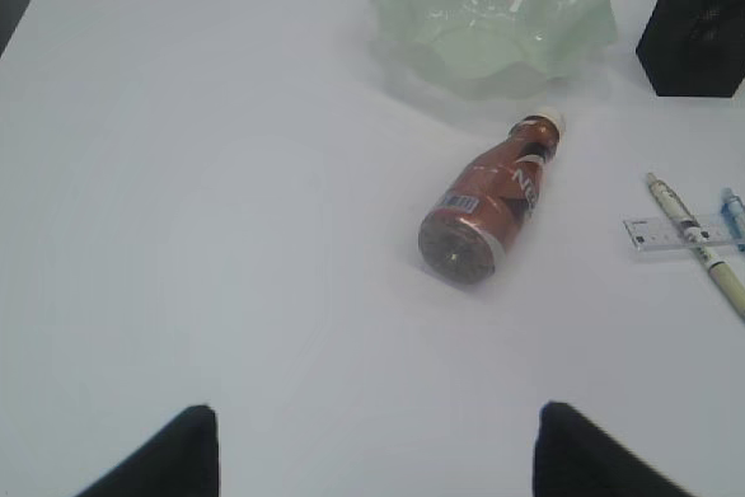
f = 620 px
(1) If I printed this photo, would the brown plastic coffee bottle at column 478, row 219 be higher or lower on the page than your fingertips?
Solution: higher
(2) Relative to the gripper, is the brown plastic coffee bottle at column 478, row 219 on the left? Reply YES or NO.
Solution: NO
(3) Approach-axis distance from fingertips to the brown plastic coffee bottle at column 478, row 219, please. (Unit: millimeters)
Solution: 274 millimeters
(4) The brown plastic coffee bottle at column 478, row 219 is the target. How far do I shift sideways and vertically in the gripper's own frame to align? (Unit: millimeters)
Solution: right 66 millimeters, down 28 millimeters
